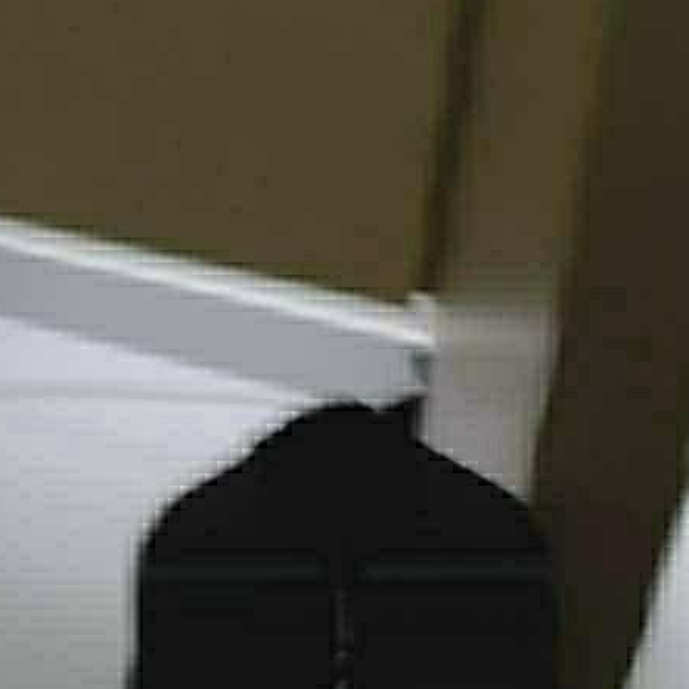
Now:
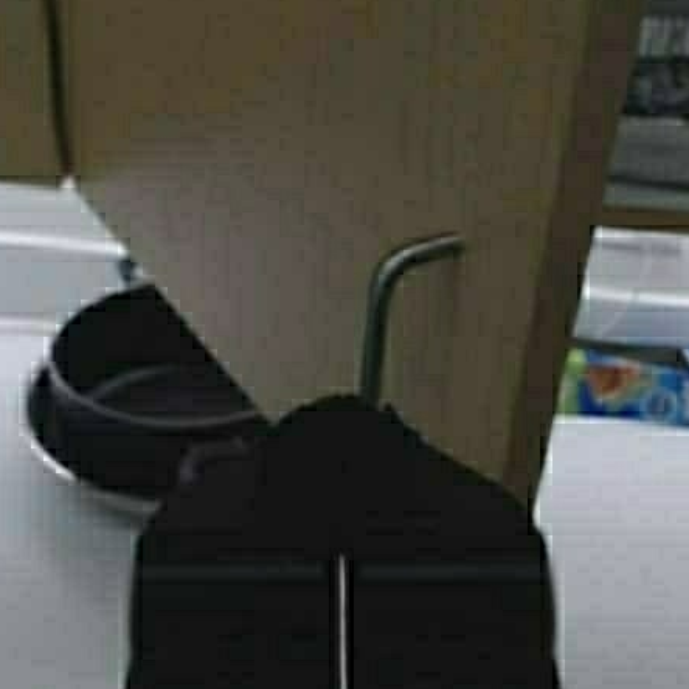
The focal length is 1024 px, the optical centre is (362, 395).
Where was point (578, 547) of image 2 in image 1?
out of view
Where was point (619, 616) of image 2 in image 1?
out of view
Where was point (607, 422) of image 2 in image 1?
out of view
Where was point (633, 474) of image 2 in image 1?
out of view
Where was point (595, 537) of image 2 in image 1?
out of view
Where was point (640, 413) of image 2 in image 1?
out of view
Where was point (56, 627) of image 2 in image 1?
out of view
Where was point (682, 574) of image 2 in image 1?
out of view
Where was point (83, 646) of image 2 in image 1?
out of view
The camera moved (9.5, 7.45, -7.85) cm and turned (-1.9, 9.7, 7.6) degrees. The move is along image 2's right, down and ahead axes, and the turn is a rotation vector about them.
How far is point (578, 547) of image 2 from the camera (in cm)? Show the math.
Same point in image 1: out of view, so can't triangulate
Depth by eye: about 88.0 cm
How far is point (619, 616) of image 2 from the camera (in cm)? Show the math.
Same point in image 1: out of view, so can't triangulate
Depth by eye: about 81.5 cm
